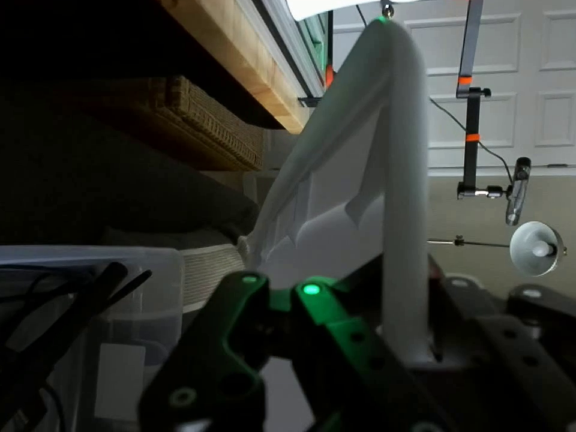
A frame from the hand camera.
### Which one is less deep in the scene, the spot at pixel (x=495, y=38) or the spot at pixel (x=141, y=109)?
spot at pixel (x=141, y=109)

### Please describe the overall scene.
The view is turned on its side and shows a dim indoor space, with dark mechanical parts in the foreground and a curved white plastic object rising in front of them. A clear plastic container and a woven basket are on the darker left side, while a lamp and a jointed black arm appear against a pale panelled background on the right.

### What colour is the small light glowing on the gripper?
The small light is green.

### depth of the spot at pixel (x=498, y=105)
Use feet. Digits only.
7.8

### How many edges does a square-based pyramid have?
Eight edges

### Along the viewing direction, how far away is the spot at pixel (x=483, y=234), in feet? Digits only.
8.1

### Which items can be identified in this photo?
The photo shows black gripper parts, a curved white plastic object, a clear plastic container with dark items inside, a woven basket, a wooden edge, a lamp and a jointed black arm.

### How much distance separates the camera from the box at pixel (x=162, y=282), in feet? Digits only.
2.0

